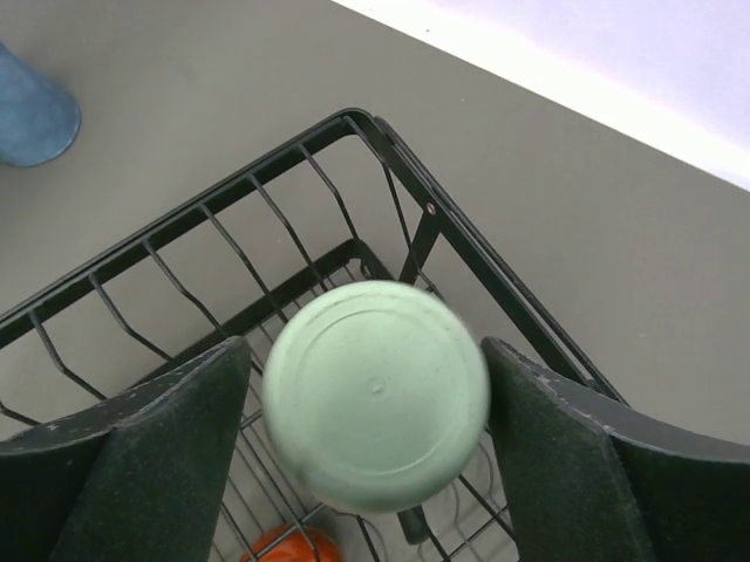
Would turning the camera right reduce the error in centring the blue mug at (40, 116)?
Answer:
no
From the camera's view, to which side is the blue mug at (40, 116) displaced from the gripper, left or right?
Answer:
left
